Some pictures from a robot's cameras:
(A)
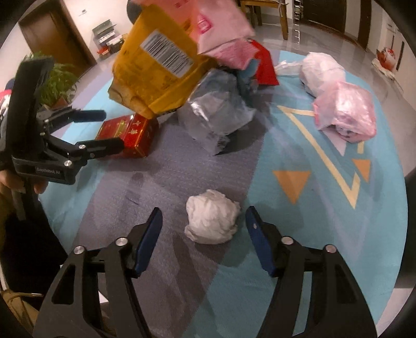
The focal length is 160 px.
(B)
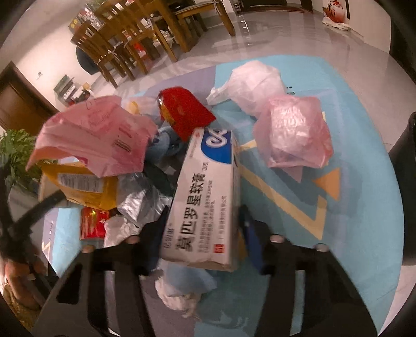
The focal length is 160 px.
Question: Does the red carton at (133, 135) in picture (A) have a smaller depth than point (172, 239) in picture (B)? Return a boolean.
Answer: false

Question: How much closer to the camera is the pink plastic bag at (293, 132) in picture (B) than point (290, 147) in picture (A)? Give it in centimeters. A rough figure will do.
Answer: 4 cm

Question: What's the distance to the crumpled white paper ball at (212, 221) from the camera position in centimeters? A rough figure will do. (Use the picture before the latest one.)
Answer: approx. 10 cm

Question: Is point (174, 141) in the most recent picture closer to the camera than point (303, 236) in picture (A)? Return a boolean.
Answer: false

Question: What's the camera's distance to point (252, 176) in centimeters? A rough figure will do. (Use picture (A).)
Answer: approx. 13 cm

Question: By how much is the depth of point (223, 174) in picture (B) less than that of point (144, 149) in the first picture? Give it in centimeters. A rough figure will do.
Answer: 4 cm

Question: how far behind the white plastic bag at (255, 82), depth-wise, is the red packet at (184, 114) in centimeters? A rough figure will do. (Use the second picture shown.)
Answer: approx. 4 cm

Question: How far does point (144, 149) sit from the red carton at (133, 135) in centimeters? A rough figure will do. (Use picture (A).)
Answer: approx. 2 cm

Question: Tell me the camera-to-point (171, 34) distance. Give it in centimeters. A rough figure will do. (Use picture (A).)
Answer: approx. 7 cm

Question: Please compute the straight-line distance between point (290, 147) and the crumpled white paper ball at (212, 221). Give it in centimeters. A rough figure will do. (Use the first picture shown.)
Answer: approx. 10 cm

